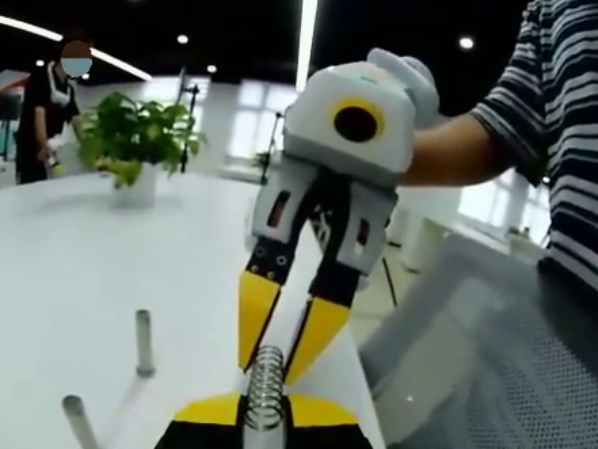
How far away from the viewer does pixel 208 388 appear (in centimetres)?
18.9

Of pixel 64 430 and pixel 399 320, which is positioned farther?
pixel 399 320

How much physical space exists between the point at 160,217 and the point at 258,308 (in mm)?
617

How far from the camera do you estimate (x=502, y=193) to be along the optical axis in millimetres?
3100

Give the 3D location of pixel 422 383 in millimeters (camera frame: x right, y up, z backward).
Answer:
(122, -145, -225)

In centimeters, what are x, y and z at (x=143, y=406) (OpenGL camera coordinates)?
(-10.9, -12.6, -15.0)

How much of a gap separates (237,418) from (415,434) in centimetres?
20.3

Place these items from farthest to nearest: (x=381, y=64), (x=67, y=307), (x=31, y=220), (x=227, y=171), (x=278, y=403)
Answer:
(x=227, y=171), (x=31, y=220), (x=67, y=307), (x=381, y=64), (x=278, y=403)

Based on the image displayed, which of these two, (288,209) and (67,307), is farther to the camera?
(67,307)

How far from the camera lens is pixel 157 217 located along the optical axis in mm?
649

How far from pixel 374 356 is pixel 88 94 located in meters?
5.576

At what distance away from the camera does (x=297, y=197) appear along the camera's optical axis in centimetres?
16.7

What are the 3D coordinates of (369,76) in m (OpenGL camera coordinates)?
(0.039, 0.079, -0.136)

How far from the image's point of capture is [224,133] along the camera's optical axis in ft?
13.860

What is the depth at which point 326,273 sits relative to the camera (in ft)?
0.485

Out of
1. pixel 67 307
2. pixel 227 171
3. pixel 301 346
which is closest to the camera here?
pixel 301 346

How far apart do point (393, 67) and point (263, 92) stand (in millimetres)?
4608

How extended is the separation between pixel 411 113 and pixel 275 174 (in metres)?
0.087

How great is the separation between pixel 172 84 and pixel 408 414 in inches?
198.76

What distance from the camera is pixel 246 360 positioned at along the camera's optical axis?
0.123 m

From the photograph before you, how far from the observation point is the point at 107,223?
53.5cm

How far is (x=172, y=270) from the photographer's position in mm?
385

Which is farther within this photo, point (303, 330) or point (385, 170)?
point (385, 170)
